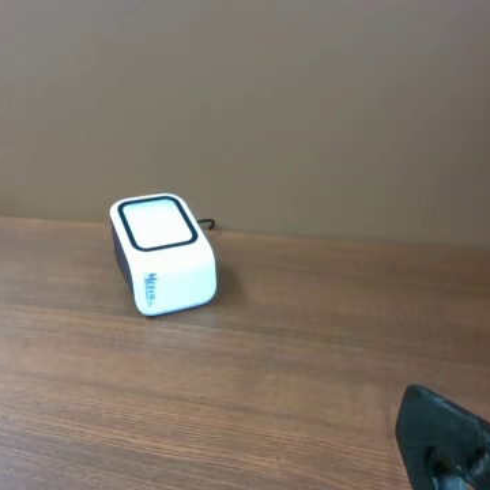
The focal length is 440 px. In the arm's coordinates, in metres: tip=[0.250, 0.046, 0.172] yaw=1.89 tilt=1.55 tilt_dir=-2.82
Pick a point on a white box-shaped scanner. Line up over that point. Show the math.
White box-shaped scanner: pixel (164, 251)
Where the gripper would land: below the picture
Offset right in the picture ~ -0.026 m
Offset up in the picture ~ 0.329 m
Picture right, in the arm's axes = (cos(yaw), sin(yaw)) = (cos(1.89), sin(1.89)) = (-0.314, 0.949)
Picture up, in the arm's axes = (-sin(yaw), cos(yaw)) = (-0.949, -0.314)
Move = offset right * picture right + offset up * picture up = -0.026 * (-0.314, 0.949) + 0.329 * (-0.949, -0.314) = (-0.304, -0.128) m
Goal = tip + move = (0.250, 0.046) + (-0.304, -0.128) = (-0.054, -0.082) m
Distance to move = sqrt((-0.304)**2 + (-0.128)**2) = 0.330 m
Lined up already (within 0.02 m)? 0.330 >= 0.02, so no
